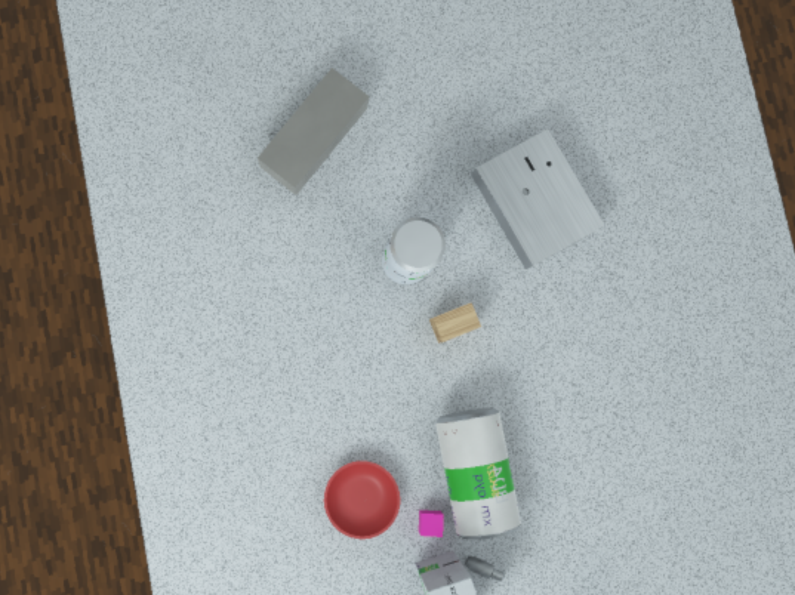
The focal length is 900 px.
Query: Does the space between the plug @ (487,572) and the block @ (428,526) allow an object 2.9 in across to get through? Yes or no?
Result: no
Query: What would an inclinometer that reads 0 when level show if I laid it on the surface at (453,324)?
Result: 0°
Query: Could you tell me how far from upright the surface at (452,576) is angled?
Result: 1°
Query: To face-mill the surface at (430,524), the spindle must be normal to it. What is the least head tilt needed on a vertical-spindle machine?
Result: 1°
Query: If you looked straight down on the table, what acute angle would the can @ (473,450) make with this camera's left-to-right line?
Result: 79°
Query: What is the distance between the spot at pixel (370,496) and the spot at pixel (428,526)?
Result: 2.6 in
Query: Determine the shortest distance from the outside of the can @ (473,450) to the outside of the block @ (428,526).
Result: 0.4 in
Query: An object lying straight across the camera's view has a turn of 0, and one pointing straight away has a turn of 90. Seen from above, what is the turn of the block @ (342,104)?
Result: 52°
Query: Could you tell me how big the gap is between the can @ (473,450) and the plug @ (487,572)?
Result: 1.0 in
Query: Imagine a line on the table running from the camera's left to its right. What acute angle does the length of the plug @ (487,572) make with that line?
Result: 24°
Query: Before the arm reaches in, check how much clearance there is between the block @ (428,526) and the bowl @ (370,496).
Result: 0.9 in
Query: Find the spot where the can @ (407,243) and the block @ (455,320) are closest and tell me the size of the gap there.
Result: 1.7 in
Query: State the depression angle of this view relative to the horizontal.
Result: 84°
